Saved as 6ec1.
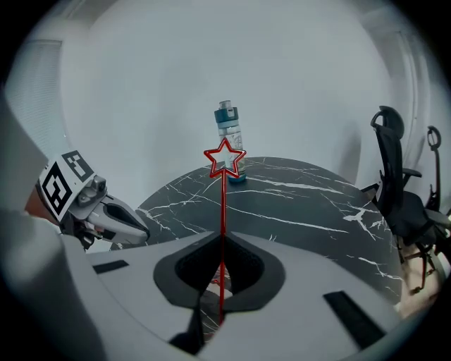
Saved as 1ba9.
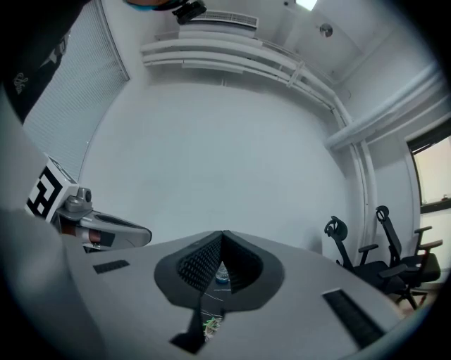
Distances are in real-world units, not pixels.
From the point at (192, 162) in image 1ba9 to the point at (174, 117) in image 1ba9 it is fifty-six centimetres.
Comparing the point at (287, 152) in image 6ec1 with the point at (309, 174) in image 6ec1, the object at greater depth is the point at (287, 152) in image 6ec1.
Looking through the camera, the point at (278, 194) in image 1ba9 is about ninety-five centimetres away.
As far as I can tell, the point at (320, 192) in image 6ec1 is twenty-four centimetres from the camera.
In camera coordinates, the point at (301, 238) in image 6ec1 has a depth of sixteen centimetres.
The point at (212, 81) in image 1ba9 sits one hundred nineteen centimetres from the camera.
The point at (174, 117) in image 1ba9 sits ninety-seven centimetres from the camera.
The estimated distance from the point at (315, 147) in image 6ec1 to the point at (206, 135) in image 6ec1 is seventy-seven centimetres.
